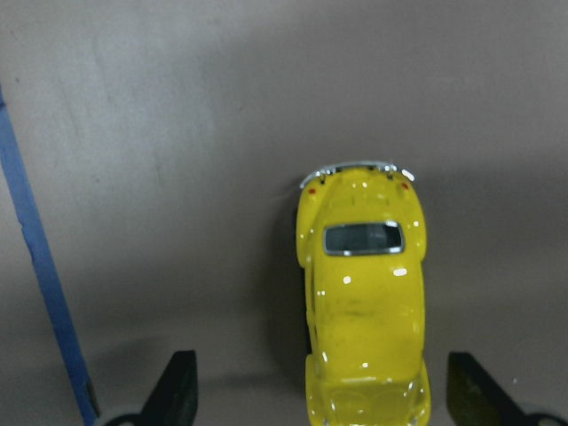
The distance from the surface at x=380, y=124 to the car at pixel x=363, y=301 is 3 inches.
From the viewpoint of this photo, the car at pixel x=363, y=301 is 6 inches away.
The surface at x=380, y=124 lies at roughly 6 inches from the camera.
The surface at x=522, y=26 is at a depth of 6 inches.
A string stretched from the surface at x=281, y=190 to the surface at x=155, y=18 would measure 3 inches.
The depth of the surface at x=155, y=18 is 6 inches.
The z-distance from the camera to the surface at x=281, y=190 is 7 inches.
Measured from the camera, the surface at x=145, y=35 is 6 inches away.
